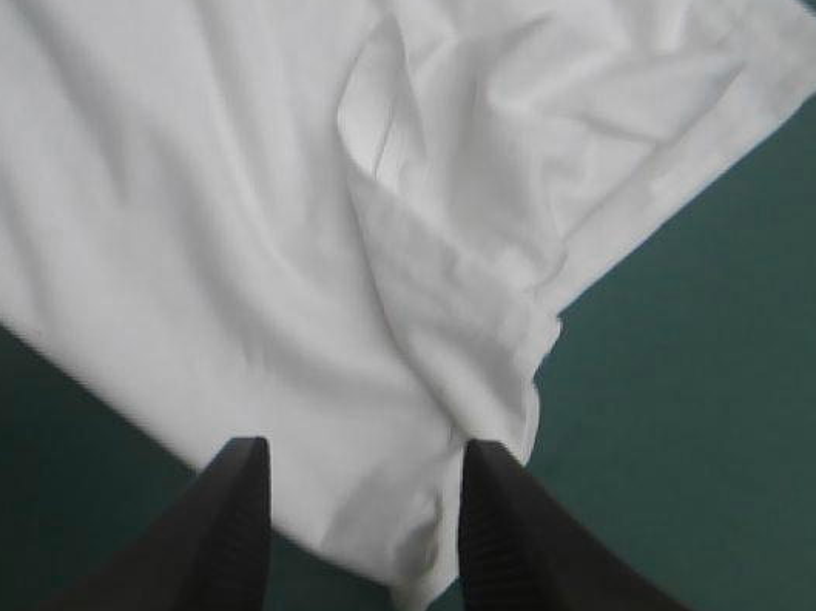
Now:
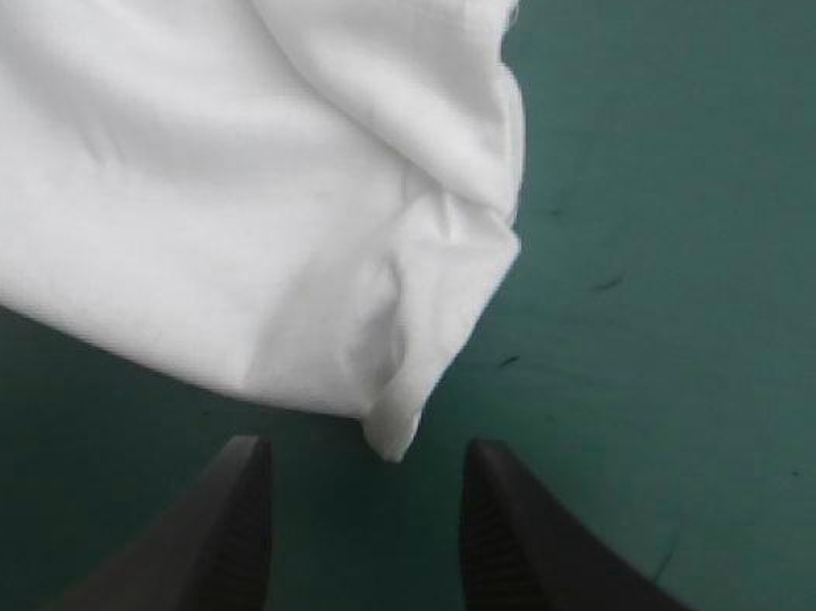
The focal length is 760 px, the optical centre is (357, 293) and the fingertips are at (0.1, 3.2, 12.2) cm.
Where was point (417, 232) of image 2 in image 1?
[456, 475]
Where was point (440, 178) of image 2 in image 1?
[477, 441]
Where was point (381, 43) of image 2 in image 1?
[458, 350]
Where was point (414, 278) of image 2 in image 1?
[450, 512]
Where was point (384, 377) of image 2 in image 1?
[417, 571]
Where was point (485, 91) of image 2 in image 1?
[517, 401]
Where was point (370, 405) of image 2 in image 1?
[401, 583]
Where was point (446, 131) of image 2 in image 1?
[487, 414]
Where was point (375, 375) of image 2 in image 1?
[409, 566]
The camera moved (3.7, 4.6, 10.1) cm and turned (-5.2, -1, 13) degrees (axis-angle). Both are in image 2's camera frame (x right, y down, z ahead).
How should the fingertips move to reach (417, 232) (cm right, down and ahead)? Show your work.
Match in image 1: (456, 475)
Lens distortion: small
With the camera's turn undone = (456, 475) rotated by (5.2, 1, -13) degrees = (498, 377)
Parallax in y = 377 - 232 = 145 px
Pixels from centre = 377 - 293 = 84 px
Depth = (focal length × move down - pixels from centre × move ahead) / parallax = (760 × 4.6 - 84 × 10.1) / 145 = (3496 - 848.4) / 145 = 2647.6 / 145 = 18.3 cm
Right of the camera = (x - centre x) × depth / focal length = (417 - 357) × 18.3 / 760 = 1.4 cm
Down from the camera = (y - centre y) × depth / focal length = (232 - 293) × 18.3 / 760 = -1.5 cm
From the fingertips = (right, down, depth) - fingertips = (1.4, -1.5, 18.3) - (0.1, 3.2, 12.2) = (1.3, -4.7, 6.1) cm
Would closing now pinch that exact spot? no
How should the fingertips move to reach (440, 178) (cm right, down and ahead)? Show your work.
Match in image 1: (477, 441)
Lens distortion: small
With the camera's turn undone = (477, 441) rotated by (5.2, 1, -13) degrees = (511, 340)
Parallax in y = 340 - 178 = 162 px
Pixels from centre = 340 - 293 = 47 px
Depth = (focal length × move down - pixels from centre × move ahead) / parallax = (760 × 4.6 - 47 × 10.1) / 162 = (3496 - 474.7) / 162 = 3021.3 / 162 = 18.7 cm
Right of the camera = (x - centre x) × depth / focal length = (440 - 357) × 18.7 / 760 = 2.0 cm
Down from the camera = (y - centre y) × depth / focal length = (178 - 293) × 18.7 / 760 = -2.8 cm
From the fingertips = (right, down, depth) - fingertips = (2.0, -2.8, 18.7) - (0.1, 3.2, 12.2) = (1.9, -6.0, 6.5) cm
Would closing now pinch that exact spot? no
